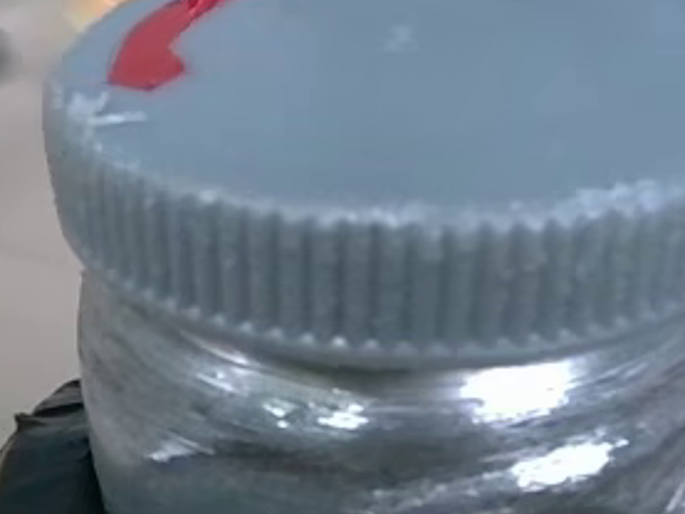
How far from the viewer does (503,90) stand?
6.3 cm

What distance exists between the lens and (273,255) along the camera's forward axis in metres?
0.051

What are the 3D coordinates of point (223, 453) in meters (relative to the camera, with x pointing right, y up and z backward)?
(-0.007, -0.012, -0.057)

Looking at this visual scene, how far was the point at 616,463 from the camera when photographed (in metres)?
0.059

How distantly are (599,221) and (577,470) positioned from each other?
1.5cm

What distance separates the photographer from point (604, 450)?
5.8 cm

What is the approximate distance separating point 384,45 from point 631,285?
24 mm

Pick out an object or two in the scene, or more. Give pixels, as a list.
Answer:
- clear jar (421, 436)

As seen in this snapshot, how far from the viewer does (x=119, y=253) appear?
5.5 centimetres

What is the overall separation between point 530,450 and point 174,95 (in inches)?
1.18

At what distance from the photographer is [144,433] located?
5.9 cm

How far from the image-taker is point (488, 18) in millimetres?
72

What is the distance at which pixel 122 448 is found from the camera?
0.061 m

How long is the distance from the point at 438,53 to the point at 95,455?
0.119 ft

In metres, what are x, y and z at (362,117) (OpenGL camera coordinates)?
(0.001, 0.008, -0.059)
